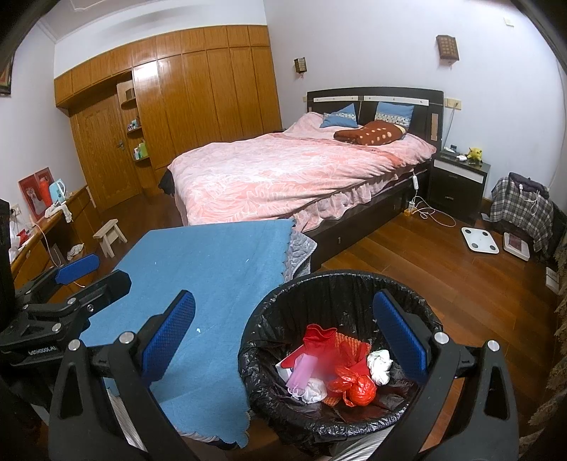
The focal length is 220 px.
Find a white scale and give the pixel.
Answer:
(479, 239)

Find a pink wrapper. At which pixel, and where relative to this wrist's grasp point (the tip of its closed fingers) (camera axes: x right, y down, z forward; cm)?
(301, 372), offset (3.1, 23.1, 22.3)

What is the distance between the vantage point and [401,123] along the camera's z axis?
61.37 inches

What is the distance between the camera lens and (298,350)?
0.409 m

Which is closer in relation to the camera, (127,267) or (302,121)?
(127,267)

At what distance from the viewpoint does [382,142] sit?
1456 mm

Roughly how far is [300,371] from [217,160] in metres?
1.460

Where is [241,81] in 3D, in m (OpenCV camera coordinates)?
(-0.694, -2.408, 2.808)

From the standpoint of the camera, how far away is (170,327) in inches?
3.35

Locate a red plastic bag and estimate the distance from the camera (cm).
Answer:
[354,385], 27.8 cm

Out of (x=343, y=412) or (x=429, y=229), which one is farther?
(x=429, y=229)

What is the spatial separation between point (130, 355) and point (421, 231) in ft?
5.335

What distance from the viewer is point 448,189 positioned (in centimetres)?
133.6

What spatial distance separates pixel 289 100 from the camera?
10.080ft

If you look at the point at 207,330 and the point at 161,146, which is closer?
the point at 207,330

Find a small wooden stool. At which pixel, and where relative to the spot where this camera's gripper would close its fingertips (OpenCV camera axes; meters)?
(110, 236), offset (-1.679, 0.000, 1.467)

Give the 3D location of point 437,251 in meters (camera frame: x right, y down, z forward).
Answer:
(0.966, 0.118, 1.130)

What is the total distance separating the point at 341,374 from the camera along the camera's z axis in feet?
0.963

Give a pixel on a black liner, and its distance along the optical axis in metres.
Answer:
(337,284), 0.439 metres

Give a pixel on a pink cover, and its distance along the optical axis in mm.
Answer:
(291, 170), 1039 mm

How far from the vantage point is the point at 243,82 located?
2833 mm

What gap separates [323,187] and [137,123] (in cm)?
306.1

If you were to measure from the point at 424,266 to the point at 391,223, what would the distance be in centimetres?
47.1
